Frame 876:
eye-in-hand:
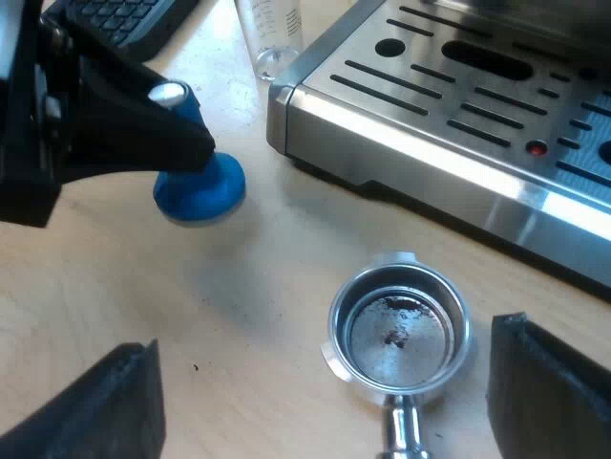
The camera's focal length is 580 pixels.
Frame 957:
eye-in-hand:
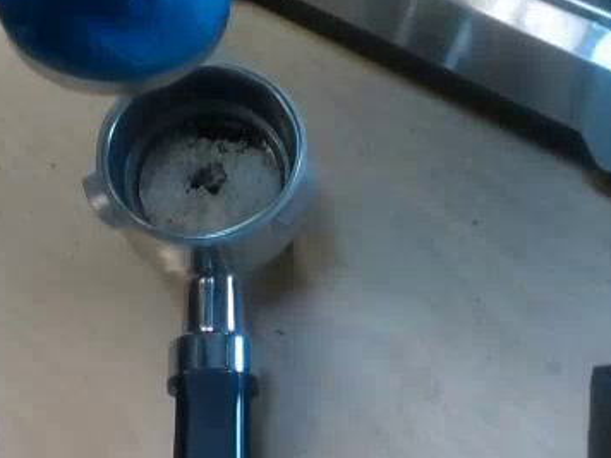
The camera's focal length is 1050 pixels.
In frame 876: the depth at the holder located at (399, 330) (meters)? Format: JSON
{"value_m": 0.265}
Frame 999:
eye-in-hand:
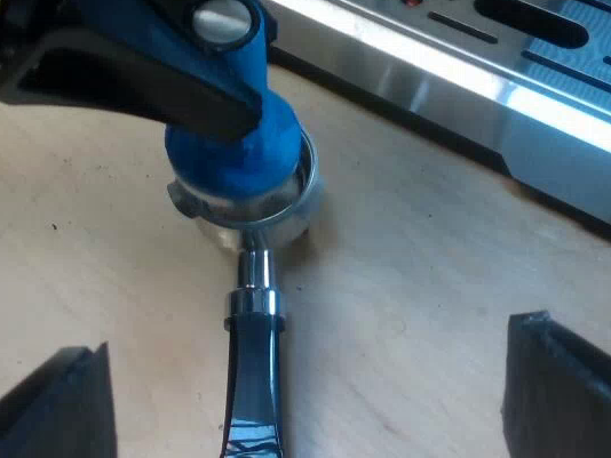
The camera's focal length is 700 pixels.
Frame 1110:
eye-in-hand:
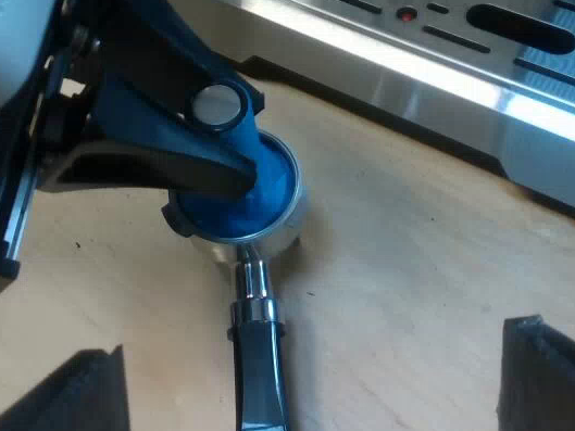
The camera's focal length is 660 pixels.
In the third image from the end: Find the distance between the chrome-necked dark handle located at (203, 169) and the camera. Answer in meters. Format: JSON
{"value_m": 0.313}
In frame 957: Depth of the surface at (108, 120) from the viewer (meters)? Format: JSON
{"value_m": 0.296}
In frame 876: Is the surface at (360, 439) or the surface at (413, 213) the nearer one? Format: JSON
{"value": "surface at (360, 439)"}
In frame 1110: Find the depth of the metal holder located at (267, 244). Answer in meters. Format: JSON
{"value_m": 0.290}
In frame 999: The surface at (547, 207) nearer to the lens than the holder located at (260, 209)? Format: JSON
{"value": false}
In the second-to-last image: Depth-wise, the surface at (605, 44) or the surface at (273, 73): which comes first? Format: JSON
{"value": "surface at (605, 44)"}
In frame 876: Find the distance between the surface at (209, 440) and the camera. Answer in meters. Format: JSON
{"value_m": 0.290}
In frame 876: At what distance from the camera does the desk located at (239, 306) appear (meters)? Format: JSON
{"value_m": 0.333}
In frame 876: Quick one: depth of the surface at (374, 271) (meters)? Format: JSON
{"value_m": 0.256}
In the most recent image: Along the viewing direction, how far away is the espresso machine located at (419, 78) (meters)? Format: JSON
{"value_m": 0.332}
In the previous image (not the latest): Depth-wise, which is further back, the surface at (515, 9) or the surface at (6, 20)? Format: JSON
{"value": "surface at (515, 9)"}
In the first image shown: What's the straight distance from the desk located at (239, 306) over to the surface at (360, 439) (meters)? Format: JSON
{"value_m": 0.100}
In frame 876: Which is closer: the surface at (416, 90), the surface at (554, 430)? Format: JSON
{"value": "surface at (554, 430)"}
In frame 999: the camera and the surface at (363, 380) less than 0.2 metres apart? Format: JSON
{"value": false}
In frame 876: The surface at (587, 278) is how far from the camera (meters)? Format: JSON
{"value_m": 0.305}
